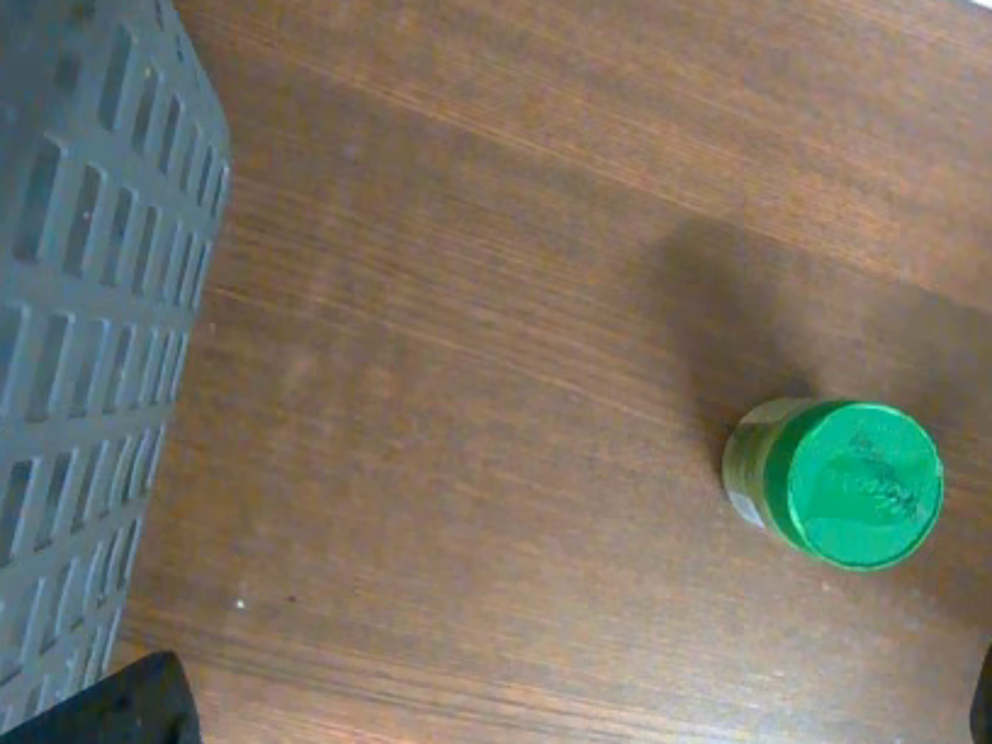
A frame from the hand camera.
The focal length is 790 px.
Distance from the claw tips to the gray basket located at (18, 127) is estimated at 158 mm.
